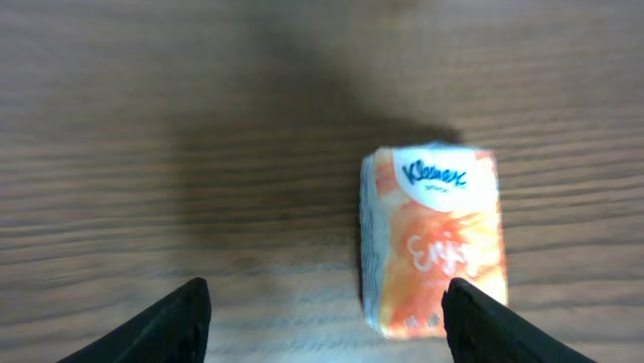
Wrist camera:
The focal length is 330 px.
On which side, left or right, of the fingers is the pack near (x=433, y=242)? Right.
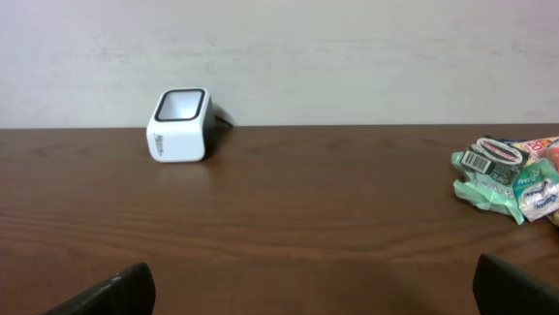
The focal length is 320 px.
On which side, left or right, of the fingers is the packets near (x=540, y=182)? Right.
